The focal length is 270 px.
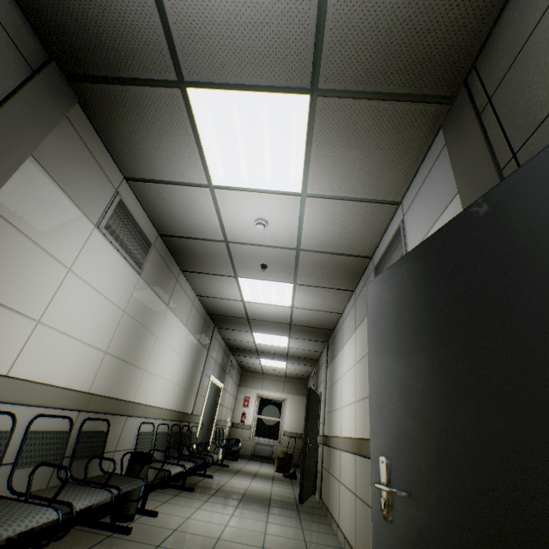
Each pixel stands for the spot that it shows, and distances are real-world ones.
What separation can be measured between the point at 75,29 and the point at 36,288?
1.89 m

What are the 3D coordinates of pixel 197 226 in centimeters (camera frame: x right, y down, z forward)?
(-101, -63, 362)

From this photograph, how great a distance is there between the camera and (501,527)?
0.76 metres

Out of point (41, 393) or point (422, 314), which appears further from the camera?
point (41, 393)

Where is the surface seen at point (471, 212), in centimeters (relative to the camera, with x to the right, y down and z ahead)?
(82, -26, 114)

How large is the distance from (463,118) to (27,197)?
10.1 feet

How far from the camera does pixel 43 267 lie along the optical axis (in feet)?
7.27

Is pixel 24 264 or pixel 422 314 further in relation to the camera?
pixel 24 264

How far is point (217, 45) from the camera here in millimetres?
1844

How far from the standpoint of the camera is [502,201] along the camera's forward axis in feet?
3.33

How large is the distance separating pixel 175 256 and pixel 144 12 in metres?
3.06

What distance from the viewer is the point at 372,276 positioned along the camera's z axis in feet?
11.7

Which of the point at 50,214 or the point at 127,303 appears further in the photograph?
the point at 127,303

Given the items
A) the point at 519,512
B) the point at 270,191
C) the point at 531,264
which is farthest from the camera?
the point at 270,191

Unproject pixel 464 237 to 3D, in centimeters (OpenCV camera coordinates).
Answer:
(79, -16, 114)

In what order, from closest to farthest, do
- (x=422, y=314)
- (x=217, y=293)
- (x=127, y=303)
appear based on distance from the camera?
1. (x=422, y=314)
2. (x=127, y=303)
3. (x=217, y=293)

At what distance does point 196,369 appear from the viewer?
20.6ft

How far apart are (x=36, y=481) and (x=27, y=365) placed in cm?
110

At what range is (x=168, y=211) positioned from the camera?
3.43 meters

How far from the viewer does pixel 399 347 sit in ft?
4.48

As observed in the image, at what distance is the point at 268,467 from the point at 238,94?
10846 mm

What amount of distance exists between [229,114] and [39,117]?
1.38m

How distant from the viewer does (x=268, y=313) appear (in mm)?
5953
